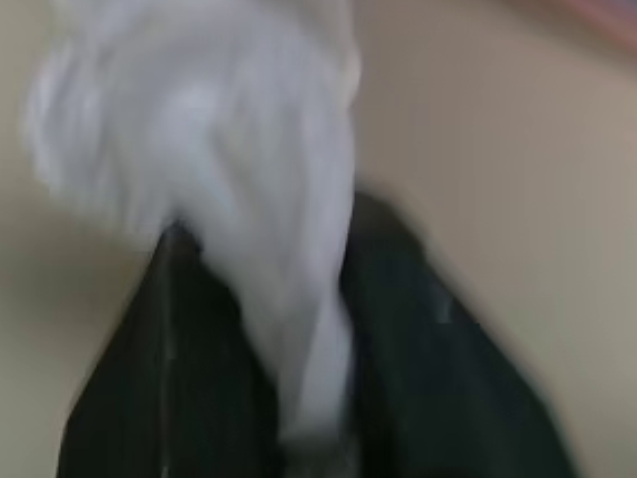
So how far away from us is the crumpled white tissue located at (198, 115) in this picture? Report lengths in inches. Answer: 2.9 in
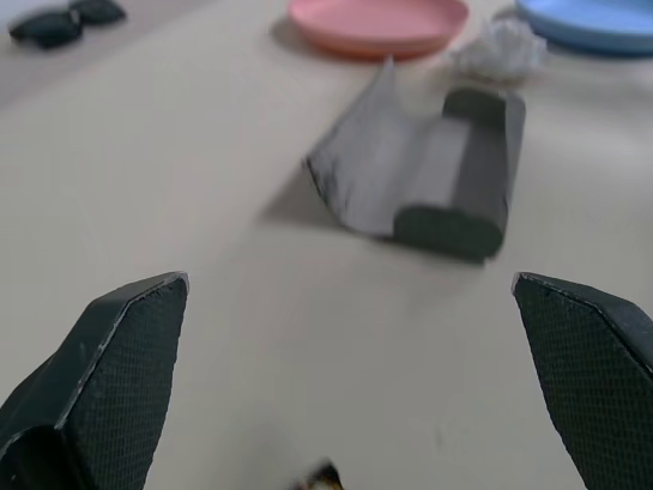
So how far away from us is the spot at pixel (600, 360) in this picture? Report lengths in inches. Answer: 2.9 in
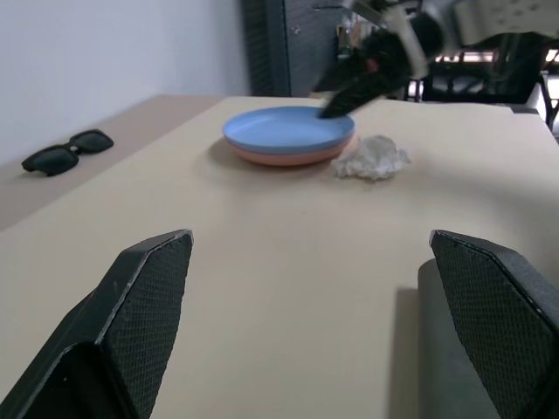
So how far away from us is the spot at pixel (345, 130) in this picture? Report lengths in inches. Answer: 19.9 in
